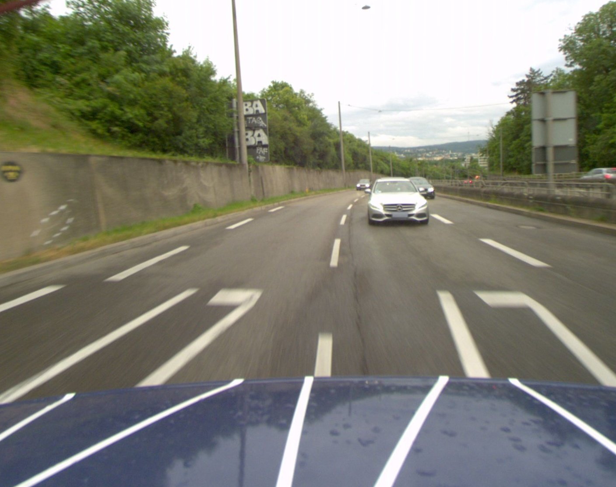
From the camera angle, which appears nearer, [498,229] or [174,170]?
[498,229]

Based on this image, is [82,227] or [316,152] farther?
[316,152]

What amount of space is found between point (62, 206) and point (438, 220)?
1156 cm

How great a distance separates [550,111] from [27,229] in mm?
15877

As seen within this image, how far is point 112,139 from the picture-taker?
50.6 ft

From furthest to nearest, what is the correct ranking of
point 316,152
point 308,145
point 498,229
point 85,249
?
point 316,152 → point 308,145 → point 498,229 → point 85,249

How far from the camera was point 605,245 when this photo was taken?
358 inches

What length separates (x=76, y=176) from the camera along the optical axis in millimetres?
9449

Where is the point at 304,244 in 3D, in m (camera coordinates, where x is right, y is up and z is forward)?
(-0.11, 0.02, 9.97)

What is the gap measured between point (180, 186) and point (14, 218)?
6.73 metres

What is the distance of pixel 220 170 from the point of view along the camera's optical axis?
1787 centimetres

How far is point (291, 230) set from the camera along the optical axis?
40.7 feet

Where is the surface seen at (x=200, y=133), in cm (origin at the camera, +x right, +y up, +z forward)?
(-495, 502, 1767)

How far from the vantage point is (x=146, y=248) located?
961 cm

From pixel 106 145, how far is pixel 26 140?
3.91 meters

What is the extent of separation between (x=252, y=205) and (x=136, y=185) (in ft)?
25.1

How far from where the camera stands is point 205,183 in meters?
16.2

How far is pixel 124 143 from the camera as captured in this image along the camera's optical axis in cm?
1560

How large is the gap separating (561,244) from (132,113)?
14851mm

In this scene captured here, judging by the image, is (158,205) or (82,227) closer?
(82,227)

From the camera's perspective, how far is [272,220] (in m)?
15.0

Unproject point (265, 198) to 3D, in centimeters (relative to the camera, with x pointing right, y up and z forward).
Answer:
(-251, 274, 2330)

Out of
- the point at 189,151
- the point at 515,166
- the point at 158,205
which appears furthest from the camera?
the point at 515,166
